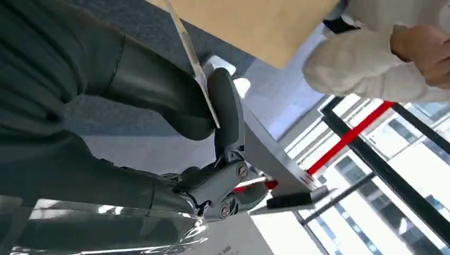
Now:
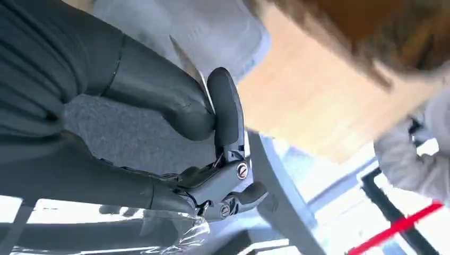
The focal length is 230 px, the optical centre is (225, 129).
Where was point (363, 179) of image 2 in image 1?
[322, 110]
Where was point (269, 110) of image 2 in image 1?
out of view
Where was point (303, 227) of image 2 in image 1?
[266, 151]
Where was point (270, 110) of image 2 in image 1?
out of view
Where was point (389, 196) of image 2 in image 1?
[345, 123]
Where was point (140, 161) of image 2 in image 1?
[98, 118]
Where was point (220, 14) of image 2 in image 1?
out of view
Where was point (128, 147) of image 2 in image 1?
[79, 104]
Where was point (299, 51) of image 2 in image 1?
out of view
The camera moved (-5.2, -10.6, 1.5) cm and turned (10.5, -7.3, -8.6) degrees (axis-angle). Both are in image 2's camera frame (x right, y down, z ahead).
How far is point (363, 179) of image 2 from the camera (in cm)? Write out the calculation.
Same point in image 1: (322, 110)
Lens distortion: small
Without the rotation = (322, 110) rotated by (-10.5, 7.3, 8.6) degrees = (358, 170)
Parallax in y = 170 - 179 = -9 px, too small to triangulate
Depth by eye ≈ 329.5 cm
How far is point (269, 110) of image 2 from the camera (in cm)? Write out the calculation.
Same point in image 1: out of view, so can't triangulate
Depth by eye ≈ 31.0 cm
